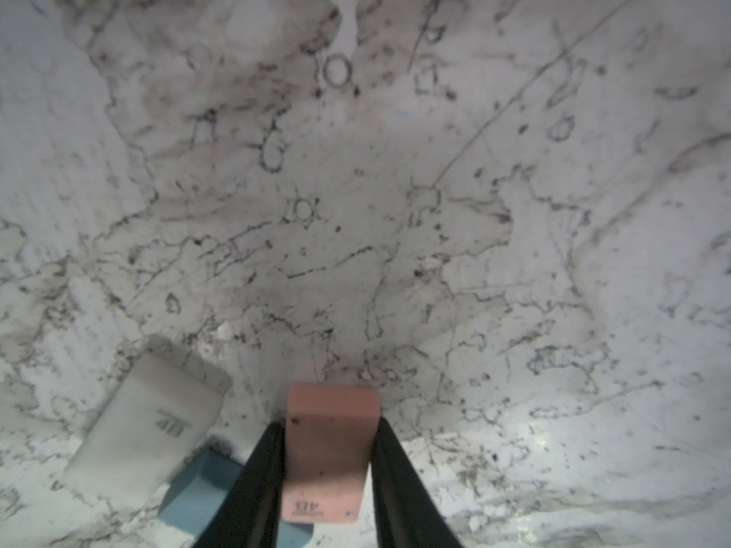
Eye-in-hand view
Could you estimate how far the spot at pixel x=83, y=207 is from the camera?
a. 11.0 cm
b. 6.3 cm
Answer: b
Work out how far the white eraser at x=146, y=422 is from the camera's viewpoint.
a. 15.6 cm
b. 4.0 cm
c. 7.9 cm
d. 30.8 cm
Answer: c
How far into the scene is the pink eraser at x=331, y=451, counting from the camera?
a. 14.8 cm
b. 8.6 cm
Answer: b
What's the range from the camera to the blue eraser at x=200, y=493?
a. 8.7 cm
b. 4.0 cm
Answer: a
